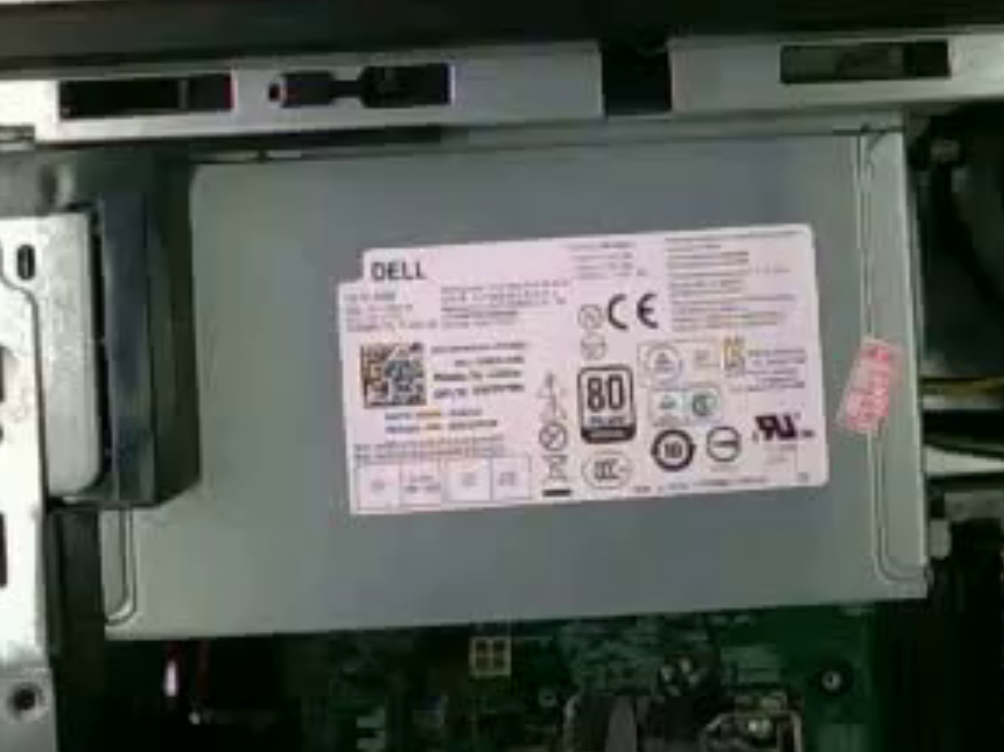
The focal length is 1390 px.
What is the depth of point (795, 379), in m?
0.225
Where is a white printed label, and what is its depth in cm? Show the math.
Pixel: (610, 365)
Edge pixels: (345, 384), (820, 354)
Size in the image = √((820 − 345)² + (384 − 354)²) = 476 px
Actual size ≈ 7.7 cm
Distance = focal length × actual size / size in the image = 1390 × 7.7 / 476 = 22.5 cm
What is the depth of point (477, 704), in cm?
36.1
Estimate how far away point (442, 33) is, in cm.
21.3
